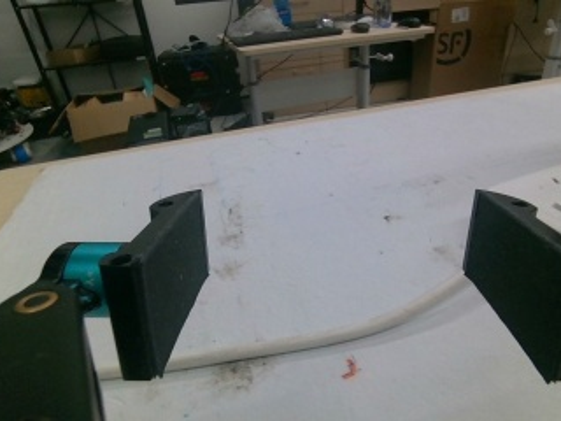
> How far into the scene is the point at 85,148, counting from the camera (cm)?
Approx. 229.5 cm
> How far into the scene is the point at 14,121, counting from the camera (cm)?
Approx. 254.9 cm
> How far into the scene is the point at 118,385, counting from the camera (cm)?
Approx. 19.0 cm
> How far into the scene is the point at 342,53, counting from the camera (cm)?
Approx. 243.8 cm
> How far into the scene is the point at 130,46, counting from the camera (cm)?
Approx. 274.0 cm
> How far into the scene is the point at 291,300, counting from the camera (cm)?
Approx. 22.6 cm
